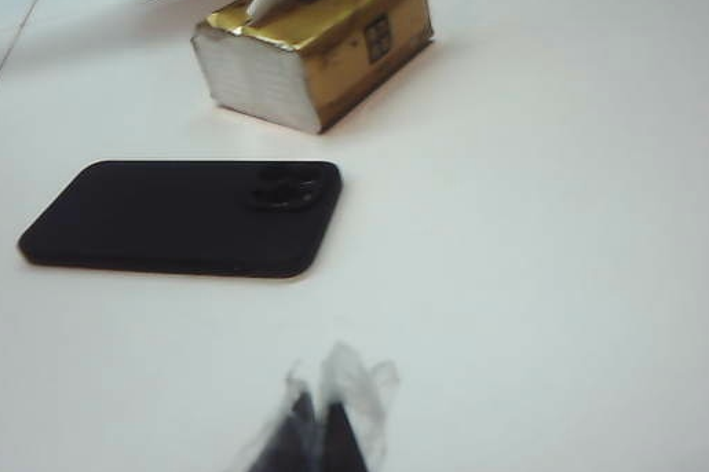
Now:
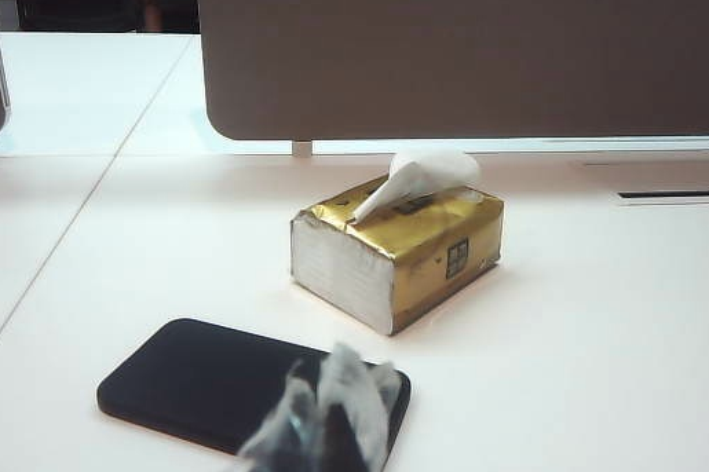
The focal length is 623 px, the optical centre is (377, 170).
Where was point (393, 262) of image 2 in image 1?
[298, 53]
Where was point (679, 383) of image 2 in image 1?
[621, 109]
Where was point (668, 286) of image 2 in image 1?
[614, 20]
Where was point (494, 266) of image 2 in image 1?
[429, 43]
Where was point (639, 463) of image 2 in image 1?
[577, 191]
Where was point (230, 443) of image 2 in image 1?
[157, 264]
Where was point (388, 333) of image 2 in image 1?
[317, 131]
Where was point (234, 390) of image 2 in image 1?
[156, 215]
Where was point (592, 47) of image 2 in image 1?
out of view
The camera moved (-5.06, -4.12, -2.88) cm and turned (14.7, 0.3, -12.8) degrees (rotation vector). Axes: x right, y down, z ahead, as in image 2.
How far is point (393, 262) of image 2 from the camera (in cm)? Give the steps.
Same point in image 1: (298, 53)
Lens distortion: small
With the camera's turn undone = (298, 53) rotated by (-14.7, -0.3, 12.8) degrees = (306, 198)
Disparity in x = 306 - 393 = -87 px
Pixels from centre = 306 - 377 = -71 px
Depth = (focal length × move right - pixels from centre × move ahead) / disparity = (623 × (-5.06) - (-71) × (-2.88)) / (-87) = (-3152.38 - 204.48) / (-87) = -3356.86 / (-87) = 38.6 cm
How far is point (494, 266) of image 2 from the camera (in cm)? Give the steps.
Same point in image 1: (429, 43)
Lens distortion: small
With the camera's turn undone = (429, 43) rotated by (-14.7, -0.3, 12.8) degrees = (434, 217)
Disparity in x = 434 - 494 = -60 px
Pixels from centre = 434 - 377 = 57 px
Depth = (focal length × move right - pixels from centre × move ahead) / disparity = (623 × (-5.06) - 57 × (-2.88)) / (-60) = (-3152.38 - (-164.16)) / (-60) = -2988.22 / (-60) = 49.8 cm
